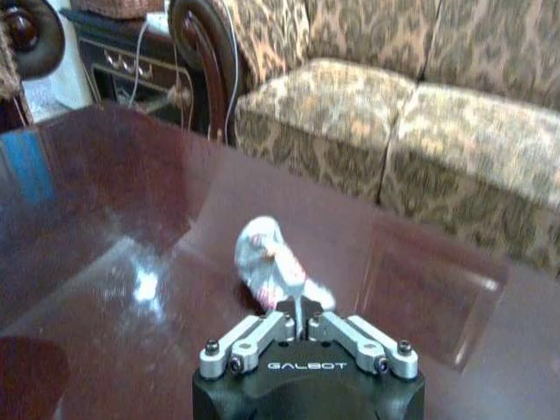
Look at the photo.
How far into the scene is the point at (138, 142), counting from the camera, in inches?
22.7in
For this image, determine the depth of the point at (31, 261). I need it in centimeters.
34.7cm
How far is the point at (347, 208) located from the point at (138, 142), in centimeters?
42.0cm
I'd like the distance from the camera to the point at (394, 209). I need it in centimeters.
83.4cm
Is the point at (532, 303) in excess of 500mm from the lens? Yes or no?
no
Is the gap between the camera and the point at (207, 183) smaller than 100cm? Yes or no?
yes
